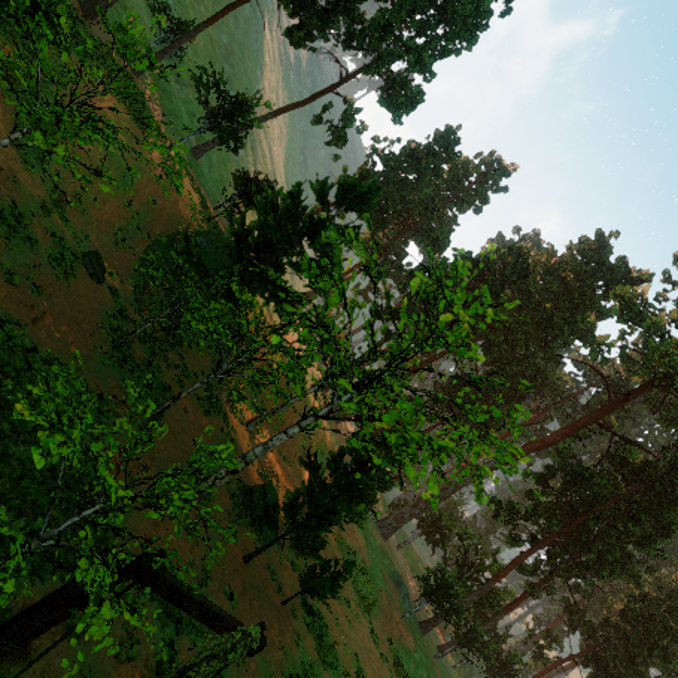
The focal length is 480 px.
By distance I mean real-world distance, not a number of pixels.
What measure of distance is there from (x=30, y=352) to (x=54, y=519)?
5544mm

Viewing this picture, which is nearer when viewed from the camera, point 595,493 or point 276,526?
point 276,526

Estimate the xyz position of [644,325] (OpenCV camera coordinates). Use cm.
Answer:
(2661, -124, 4198)

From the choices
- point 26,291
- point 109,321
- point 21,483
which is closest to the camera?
point 21,483

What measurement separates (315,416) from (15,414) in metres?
11.6

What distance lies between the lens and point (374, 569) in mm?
38202

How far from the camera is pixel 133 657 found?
11331 millimetres

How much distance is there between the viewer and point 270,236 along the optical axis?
25.4 meters

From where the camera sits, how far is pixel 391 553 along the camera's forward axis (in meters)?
47.9

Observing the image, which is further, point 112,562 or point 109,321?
point 109,321

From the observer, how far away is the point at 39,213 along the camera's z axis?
60.2ft

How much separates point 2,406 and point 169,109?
3383cm

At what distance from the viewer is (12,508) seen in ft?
33.7

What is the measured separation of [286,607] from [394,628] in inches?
676

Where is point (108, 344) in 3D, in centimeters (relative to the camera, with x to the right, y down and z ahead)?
(-940, 21, 1925)

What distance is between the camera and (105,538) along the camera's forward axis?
40.3 ft

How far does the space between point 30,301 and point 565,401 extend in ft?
212

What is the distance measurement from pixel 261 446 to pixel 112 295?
436 inches

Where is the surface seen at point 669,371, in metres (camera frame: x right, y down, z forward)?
(25.74, 2.49, 37.62)

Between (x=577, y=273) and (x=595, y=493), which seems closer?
(x=595, y=493)

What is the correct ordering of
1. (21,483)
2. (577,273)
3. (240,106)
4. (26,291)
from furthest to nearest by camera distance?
1. (577,273)
2. (240,106)
3. (26,291)
4. (21,483)

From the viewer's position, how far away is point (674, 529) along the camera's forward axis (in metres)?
39.3

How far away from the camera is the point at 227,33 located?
59.1 m
